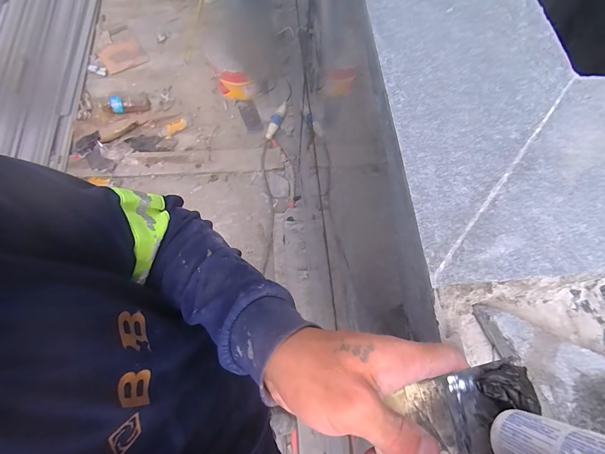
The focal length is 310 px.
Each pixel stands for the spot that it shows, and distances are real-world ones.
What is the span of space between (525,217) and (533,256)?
35mm

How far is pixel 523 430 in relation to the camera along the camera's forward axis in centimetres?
15.8

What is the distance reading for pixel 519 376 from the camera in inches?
7.44

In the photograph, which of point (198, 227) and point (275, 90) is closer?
point (198, 227)

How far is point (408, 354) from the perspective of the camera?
0.184 meters

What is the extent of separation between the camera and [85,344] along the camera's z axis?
19.2 cm

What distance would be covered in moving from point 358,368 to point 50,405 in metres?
0.164

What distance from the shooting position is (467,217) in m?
0.269

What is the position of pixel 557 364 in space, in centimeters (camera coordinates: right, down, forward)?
(20.6, 11.1, 25.4)

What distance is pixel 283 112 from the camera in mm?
1556

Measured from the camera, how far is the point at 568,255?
260 millimetres

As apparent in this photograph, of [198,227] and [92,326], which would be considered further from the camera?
[198,227]

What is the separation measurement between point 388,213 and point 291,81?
813mm

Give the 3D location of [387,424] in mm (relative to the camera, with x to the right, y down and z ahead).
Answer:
(45, 106, 167)

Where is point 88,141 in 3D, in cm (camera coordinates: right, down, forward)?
(-109.5, -43.6, 160.6)

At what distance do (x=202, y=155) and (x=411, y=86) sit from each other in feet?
4.832

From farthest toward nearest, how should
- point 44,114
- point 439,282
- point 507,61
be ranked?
point 44,114 → point 507,61 → point 439,282

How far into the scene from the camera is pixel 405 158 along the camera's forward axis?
287mm

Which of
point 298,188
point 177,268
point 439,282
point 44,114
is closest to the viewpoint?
point 439,282

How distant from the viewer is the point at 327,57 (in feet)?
4.850

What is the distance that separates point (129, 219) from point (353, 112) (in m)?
1.473

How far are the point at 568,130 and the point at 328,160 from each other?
1.319m

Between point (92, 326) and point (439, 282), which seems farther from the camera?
point (439, 282)
